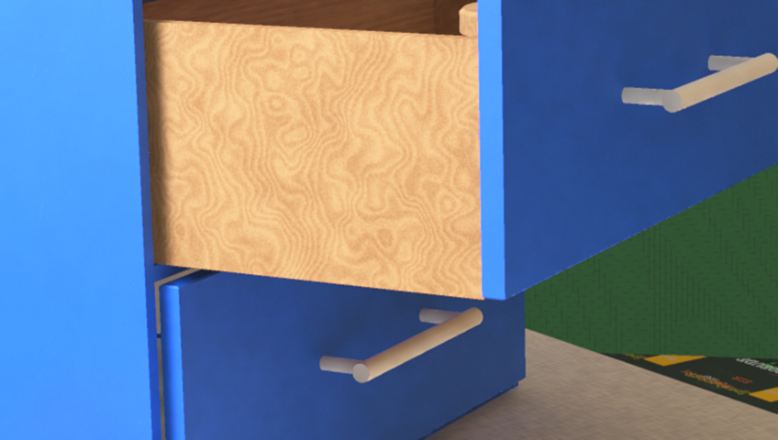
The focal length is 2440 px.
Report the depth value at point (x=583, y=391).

About 1.6 m from the camera.

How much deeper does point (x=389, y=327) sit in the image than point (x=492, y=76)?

Approximately 0.3 m.

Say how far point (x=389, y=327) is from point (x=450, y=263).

I get 0.3 m.

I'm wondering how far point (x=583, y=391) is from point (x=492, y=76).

About 0.5 m.

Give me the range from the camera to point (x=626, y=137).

1.3 m or so.

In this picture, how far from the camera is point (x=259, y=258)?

Looks like 1.2 m.

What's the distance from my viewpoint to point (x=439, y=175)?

Maybe 1.1 m.

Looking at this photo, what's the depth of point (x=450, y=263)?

The camera is 1.2 m from point (x=450, y=263).

